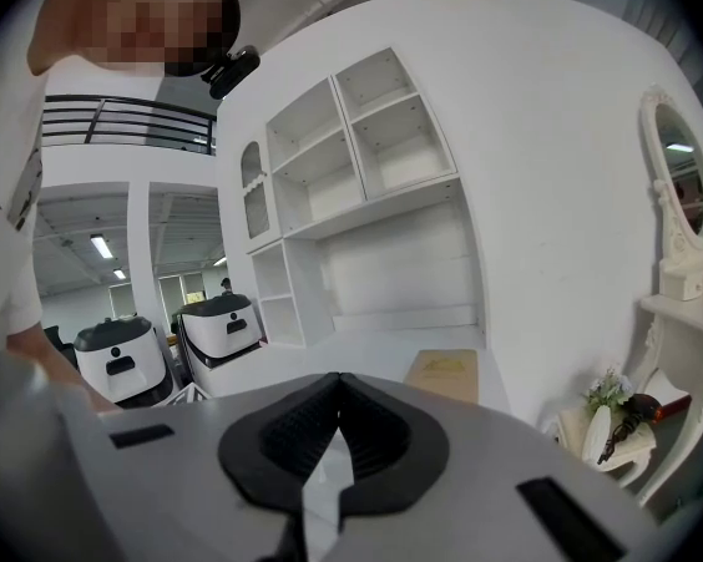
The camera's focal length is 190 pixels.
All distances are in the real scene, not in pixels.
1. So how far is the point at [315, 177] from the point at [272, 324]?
approximately 81.7cm
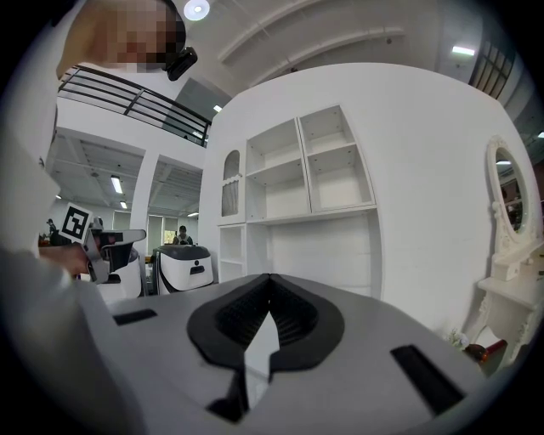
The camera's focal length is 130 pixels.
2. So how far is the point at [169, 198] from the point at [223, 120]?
approximately 331.1cm
